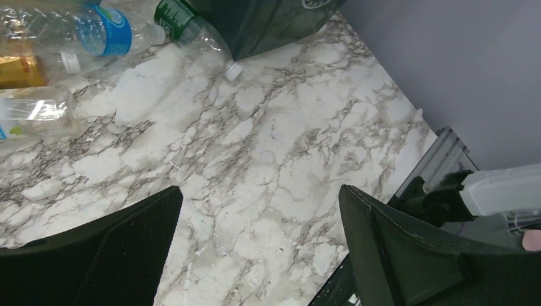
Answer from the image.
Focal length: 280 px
### In image pixel coordinates, with x growing rightward, does the plastic bottle seen at (44, 28) have a smaller x value than the white cap seen at (233, 68)?
Yes

### A vertical line sweeps across the photo from left to right. Which does it reach last, the white cap seen at (233, 68) or the plastic bottle seen at (44, 28)?
The white cap

